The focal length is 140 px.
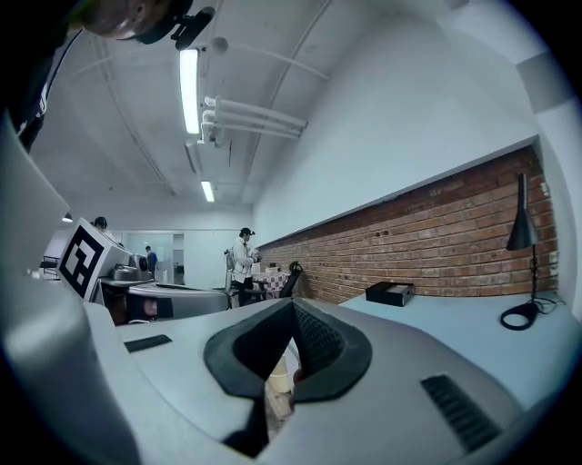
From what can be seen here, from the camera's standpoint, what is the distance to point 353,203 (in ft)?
3.328

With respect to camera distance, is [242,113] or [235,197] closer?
[242,113]

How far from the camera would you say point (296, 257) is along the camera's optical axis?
2.184 m

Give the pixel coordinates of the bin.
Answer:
[279,377]

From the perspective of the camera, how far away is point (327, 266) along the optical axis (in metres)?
1.500

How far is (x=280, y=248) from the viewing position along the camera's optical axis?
2845 mm

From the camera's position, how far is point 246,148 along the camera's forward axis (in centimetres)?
247.6

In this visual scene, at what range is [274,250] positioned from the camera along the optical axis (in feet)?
10.608

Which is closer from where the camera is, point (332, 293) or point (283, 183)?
point (332, 293)

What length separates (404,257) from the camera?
766 millimetres

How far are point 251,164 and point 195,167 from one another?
1.194m

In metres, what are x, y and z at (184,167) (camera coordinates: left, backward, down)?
(2.794, -2.782, -1.659)

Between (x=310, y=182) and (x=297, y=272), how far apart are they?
1108 mm

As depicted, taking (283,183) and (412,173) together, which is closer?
(412,173)

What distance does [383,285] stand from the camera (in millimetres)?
809

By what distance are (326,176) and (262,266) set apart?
3.832 m

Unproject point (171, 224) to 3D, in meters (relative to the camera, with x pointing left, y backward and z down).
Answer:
(4.223, -3.841, -0.252)

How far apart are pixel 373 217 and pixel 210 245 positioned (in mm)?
4873
